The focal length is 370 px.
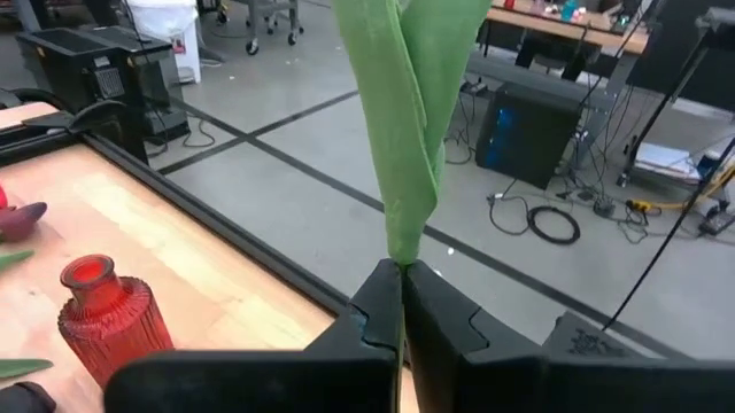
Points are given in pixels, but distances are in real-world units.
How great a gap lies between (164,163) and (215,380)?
2.270 metres

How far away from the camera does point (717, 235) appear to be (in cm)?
208.9

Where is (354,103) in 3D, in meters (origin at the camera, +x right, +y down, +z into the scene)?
(-0.121, -0.817, 2.898)

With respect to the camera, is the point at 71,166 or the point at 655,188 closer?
the point at 71,166

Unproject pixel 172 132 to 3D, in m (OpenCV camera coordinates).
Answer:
(-1.178, -0.455, 2.210)

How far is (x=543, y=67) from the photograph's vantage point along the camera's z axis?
2.294m

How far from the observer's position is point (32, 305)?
0.358 meters

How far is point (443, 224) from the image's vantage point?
188.6 cm

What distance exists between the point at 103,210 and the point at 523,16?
2.226 m

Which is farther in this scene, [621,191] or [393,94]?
[621,191]

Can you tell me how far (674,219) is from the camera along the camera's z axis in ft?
7.086

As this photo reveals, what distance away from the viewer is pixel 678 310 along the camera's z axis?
1618 mm

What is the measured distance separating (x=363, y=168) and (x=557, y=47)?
53.30 inches

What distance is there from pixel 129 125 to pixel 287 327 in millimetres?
494

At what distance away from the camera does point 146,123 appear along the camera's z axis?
2034 millimetres

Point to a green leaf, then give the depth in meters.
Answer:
(415, 115), 0.086 meters

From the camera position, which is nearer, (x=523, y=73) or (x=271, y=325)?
(x=271, y=325)

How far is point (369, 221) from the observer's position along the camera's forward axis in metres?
1.826
